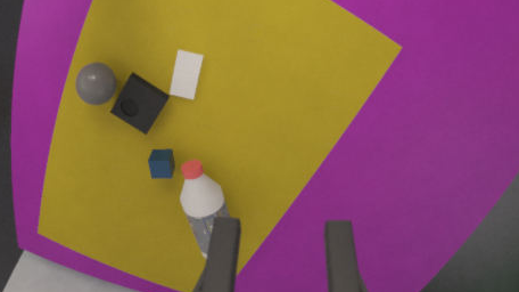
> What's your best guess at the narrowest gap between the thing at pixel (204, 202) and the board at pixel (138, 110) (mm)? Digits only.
67
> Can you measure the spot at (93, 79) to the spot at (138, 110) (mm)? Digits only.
85
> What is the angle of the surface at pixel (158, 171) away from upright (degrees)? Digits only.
90
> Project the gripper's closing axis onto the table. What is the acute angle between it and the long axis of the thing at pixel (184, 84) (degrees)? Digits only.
74
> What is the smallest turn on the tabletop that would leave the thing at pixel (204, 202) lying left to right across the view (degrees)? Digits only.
80
